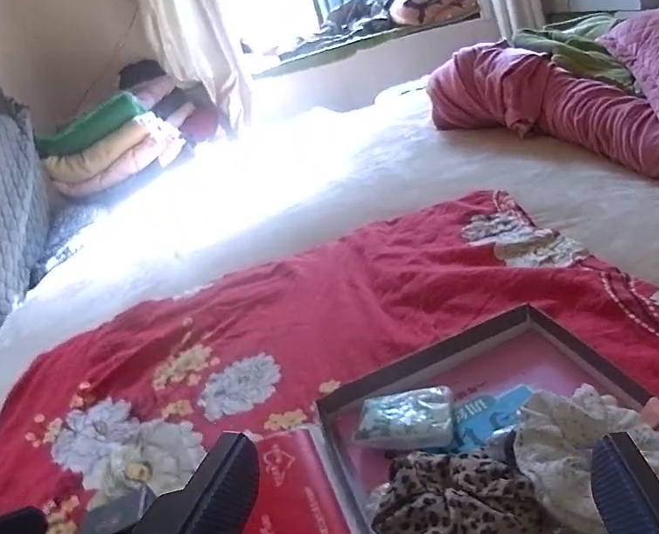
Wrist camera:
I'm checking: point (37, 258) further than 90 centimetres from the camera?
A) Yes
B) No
A)

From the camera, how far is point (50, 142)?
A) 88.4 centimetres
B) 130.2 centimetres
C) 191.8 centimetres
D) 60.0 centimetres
C)

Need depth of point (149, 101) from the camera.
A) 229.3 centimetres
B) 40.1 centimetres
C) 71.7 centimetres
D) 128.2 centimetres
A)

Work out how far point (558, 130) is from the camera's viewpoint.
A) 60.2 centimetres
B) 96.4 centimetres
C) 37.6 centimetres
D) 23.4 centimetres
B)

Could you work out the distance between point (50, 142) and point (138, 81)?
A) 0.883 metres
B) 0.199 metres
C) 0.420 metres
A)

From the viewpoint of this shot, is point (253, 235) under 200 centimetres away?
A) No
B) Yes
B)

